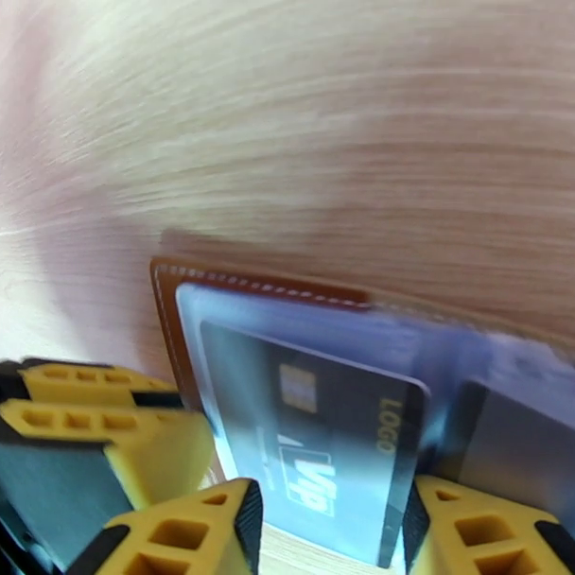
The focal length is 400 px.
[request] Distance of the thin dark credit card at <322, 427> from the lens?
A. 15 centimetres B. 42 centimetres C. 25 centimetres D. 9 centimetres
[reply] D.
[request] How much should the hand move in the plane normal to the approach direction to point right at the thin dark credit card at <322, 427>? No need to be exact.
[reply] Left: 0 centimetres / up: 2 centimetres.
